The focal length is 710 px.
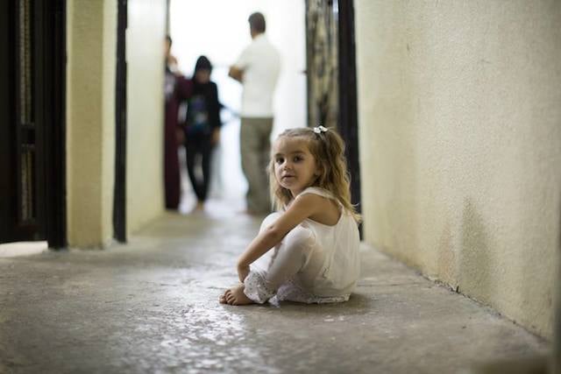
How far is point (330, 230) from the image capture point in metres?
2.63

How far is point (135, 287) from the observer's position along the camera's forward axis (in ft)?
9.59

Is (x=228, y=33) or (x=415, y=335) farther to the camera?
(x=228, y=33)

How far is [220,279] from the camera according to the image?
3172 millimetres

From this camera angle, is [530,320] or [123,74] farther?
[123,74]

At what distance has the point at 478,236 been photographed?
2521 millimetres

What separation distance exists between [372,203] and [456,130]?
5.30 ft

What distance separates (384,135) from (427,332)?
1903mm

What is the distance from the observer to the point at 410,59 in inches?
129

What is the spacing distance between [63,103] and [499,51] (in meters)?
2.50

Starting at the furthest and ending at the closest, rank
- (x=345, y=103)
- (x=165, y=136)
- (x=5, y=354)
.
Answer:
1. (x=165, y=136)
2. (x=345, y=103)
3. (x=5, y=354)

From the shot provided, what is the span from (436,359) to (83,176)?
8.78 feet

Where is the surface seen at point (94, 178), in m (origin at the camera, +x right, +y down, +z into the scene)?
(-1.05, -0.05, 4.01)

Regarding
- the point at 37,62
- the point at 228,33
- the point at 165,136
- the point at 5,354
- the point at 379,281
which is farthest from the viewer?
the point at 228,33

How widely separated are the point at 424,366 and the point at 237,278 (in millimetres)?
1503

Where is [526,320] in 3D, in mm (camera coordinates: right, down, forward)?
(745, 404, 2145)

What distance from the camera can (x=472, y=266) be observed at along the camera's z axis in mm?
2604

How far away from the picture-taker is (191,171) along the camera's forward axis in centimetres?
760

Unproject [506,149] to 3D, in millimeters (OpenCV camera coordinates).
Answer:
(711, -119, 2230)

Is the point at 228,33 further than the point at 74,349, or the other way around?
the point at 228,33

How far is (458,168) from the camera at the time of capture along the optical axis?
2682 mm

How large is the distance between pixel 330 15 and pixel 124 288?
9.56 feet

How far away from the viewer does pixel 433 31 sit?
2.92 meters
